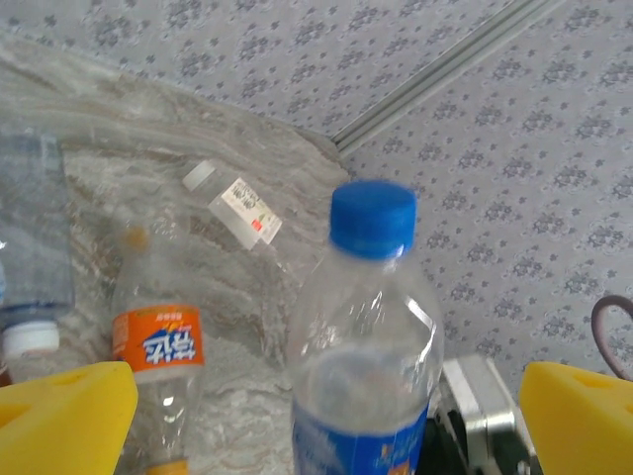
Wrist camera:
distance camera point (252, 26)
approximately 52.3 cm
distance camera the orange-labelled bottle located at (153, 341)
approximately 29.7 cm
distance camera point (224, 392)
approximately 39.5 cm
distance camera point (332, 175)
approximately 78.7 cm
